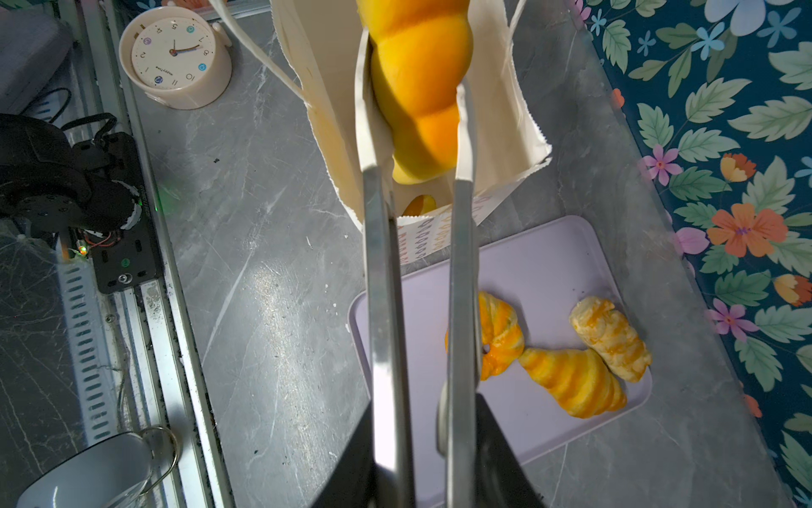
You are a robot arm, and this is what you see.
[request] Is a gripper opening of 10 centimetres too small to fit around the braided pastry @ column 610, row 339? Write 1 for yes and 0 for no.
[reply] 0
[request] Going from the croissant @ column 571, row 382 to the braided pastry @ column 610, row 339, what are the camera-frame left/right, up/down and forward/back distances? (in cm)
[reply] 5.7 centimetres right / 4.8 centimetres up / 1.2 centimetres forward
